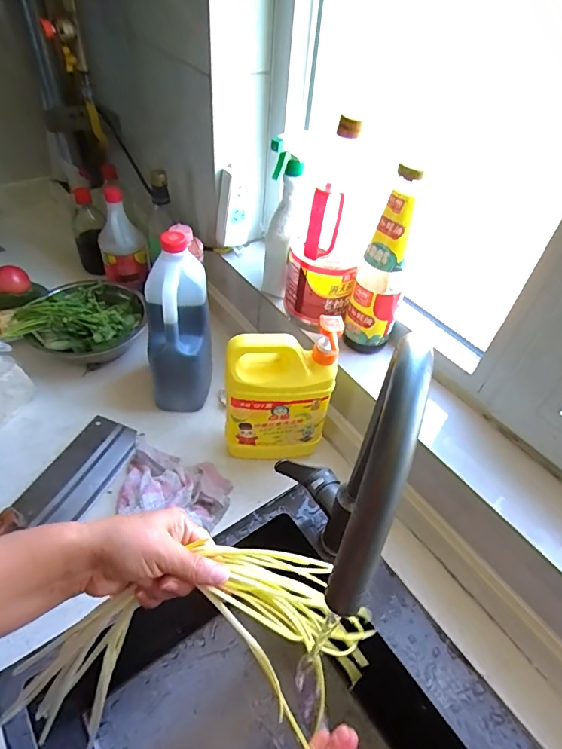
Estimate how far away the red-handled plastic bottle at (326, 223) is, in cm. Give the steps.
Opposite edges: (360, 119), (301, 325)
Actual size ~ 29.6 cm
Apparent size = sqrt((360 - 301)**2 + (325 - 119)**2) = 214 px
Focal length ~ 440 px
Depth = focal length * actual size / apparent size = 440 * 29.6 / 214 = 60.9 cm
